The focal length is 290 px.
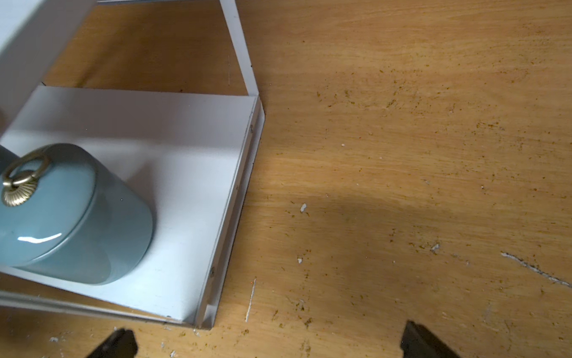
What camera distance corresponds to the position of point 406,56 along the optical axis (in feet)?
1.08

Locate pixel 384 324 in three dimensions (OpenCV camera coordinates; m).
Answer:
(0.072, 0.101, 0.219)

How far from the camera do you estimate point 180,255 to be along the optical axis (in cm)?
21.7

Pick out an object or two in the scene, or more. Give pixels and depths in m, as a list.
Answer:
- blue canister (61, 215): 0.151 m

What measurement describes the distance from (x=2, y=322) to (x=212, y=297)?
212 millimetres

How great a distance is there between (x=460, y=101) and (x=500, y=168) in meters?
0.07

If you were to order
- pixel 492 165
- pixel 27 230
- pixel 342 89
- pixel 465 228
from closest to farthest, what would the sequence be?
pixel 27 230, pixel 465 228, pixel 492 165, pixel 342 89

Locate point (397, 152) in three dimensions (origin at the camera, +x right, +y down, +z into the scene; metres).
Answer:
(0.104, -0.023, 0.279)

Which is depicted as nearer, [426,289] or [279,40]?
[426,289]

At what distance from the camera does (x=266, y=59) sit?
13.85 inches

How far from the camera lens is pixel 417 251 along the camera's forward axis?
239 millimetres

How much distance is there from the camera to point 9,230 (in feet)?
0.48

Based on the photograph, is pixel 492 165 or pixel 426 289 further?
pixel 492 165

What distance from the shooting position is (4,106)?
6.9 centimetres

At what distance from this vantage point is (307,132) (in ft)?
0.98

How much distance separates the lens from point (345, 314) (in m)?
0.22

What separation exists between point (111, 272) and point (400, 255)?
0.22 meters

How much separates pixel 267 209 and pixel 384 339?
0.13m
